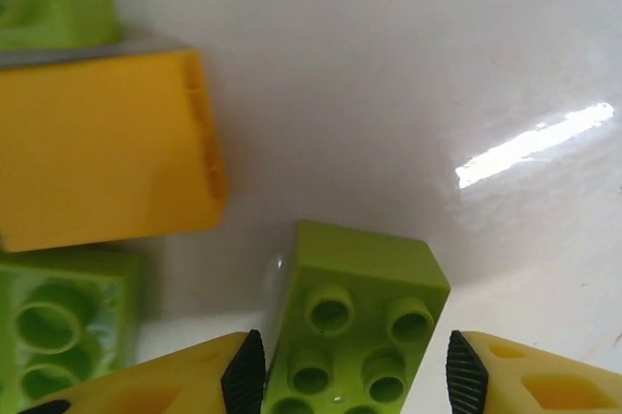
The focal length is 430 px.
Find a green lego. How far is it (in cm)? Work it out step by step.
Location: (368, 292)
Edge pixels: (278, 337), (421, 359)
Size in the image = √((421 − 278)² + (359 − 337)²) = 145 px
Physical size ≈ 3.0 cm
Depth = focal length × physical size ÷ size in the image = 430 × 3.0 ÷ 145 = 8.9 cm
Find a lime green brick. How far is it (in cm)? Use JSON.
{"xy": [57, 4], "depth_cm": 6.1}
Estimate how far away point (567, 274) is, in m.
0.111
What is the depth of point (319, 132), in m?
0.090
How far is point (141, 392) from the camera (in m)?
0.069
